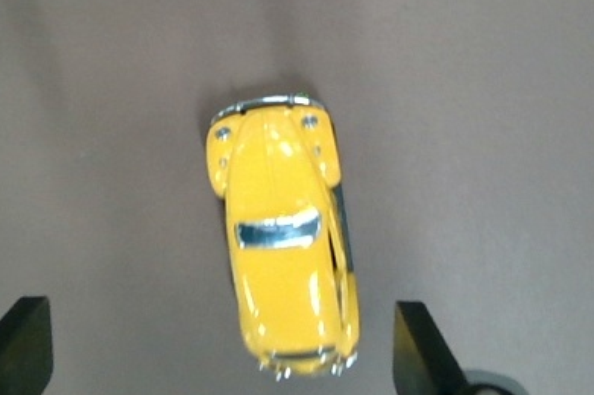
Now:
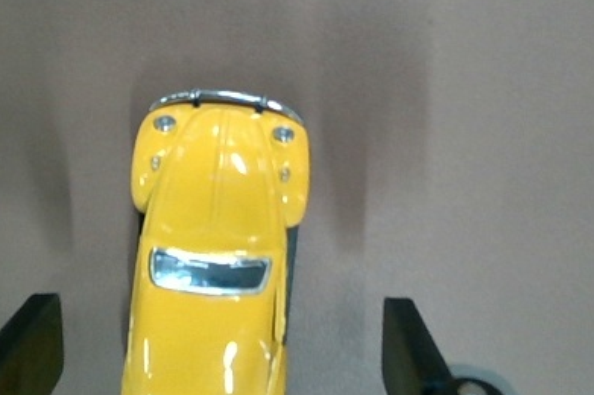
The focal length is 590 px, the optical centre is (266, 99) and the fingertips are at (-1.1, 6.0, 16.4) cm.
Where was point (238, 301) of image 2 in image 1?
[304, 248]
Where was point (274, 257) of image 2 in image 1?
[322, 211]
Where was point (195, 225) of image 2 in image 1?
[261, 200]
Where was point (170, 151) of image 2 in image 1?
[232, 152]
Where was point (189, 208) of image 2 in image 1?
[254, 190]
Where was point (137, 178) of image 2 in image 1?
[213, 176]
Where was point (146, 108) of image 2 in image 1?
[208, 124]
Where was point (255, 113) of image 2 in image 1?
[287, 109]
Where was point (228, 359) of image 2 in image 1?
[311, 289]
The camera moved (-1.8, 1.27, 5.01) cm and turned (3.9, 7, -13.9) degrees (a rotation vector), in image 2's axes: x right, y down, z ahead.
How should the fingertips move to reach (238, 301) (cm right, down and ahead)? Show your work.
Match in image 1: (304, 248)
Lens distortion: small
Without the rotation = (304, 248) rotated by (-3.9, -7, 13.9) degrees = (190, 288)
Parallax in x = 190 - 238 = -48 px
Pixels from centre = 190 - 266 = -76 px
Depth = (focal length * move right - pixels from centre * move ahead) / parallax = (590 * (-1.8) - (-76) * 5.01) / (-48) = (-1062 - (-380.76)) / (-48) = -681.24 / (-48) = 14.2 cm
Right of the camera = (x - centre x) * depth / focal length = (238 - 266) * 14.2 / 590 = -0.7 cm
Down from the camera = (y - centre y) * depth / focal length = (301 - 99) * 14.2 / 590 = 4.9 cm
Offset = (right, down, depth) - fingertips = (-0.7, 4.9, 14.2) - (-1.1, 6.0, 16.4) = (0.4, -1.1, -2.2) cm
Is that point where the fingertips would close? maybe
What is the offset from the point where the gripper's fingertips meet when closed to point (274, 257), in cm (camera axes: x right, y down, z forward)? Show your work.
Match in image 1: (322, 211)
Lens distortion: small
Without the rotation = (322, 211) rotated by (-3.9, -7, 13.9) degrees = (217, 254)
Parallax in x = 217 - 274 = -57 px
Pixels from centre = 217 - 266 = -49 px
Depth = (focal length * move right - pixels from centre * move ahead) / parallax = (590 * (-1.8) - (-49) * 5.01) / (-57) = (-1062 - (-245.49)) / (-57) = -816.51 / (-57) = 14.3 cm
Right of the camera = (x - centre x) * depth / focal length = (274 - 266) * 14.3 / 590 = 0.2 cm
Down from the camera = (y - centre y) * depth / focal length = (257 - 99) * 14.3 / 590 = 3.8 cm
Offset = (right, down, depth) - fingertips = (0.2, 3.8, 14.3) - (-1.1, 6.0, 16.4) = (1.3, -2.2, -2.1) cm
Is that point where the fingertips would close? no
